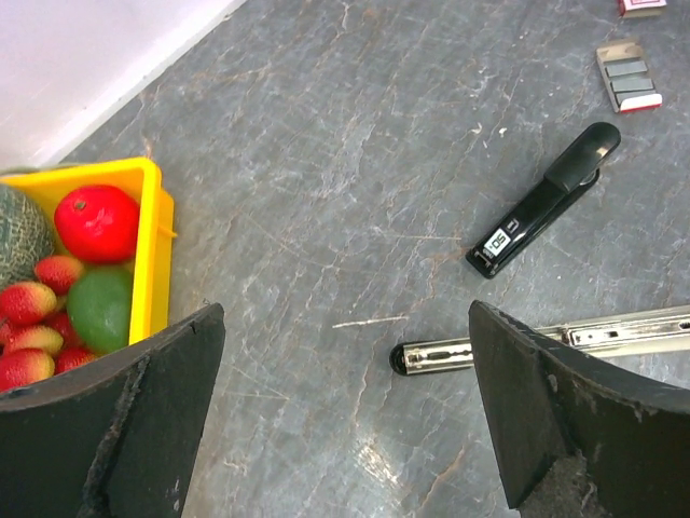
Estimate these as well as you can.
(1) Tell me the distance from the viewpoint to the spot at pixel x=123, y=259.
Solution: 39.8 centimetres
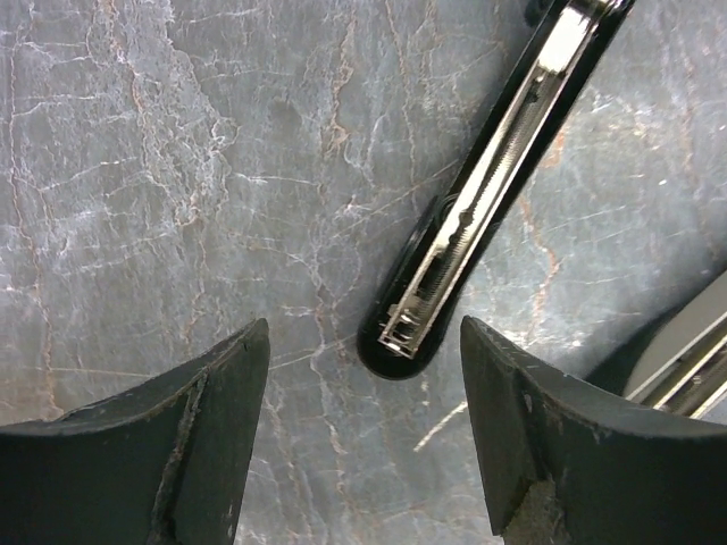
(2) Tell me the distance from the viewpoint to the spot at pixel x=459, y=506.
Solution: 18.7 centimetres
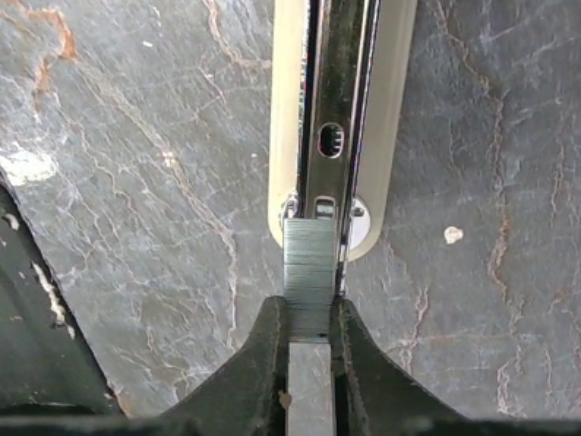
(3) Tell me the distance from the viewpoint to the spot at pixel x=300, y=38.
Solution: 15.2 centimetres
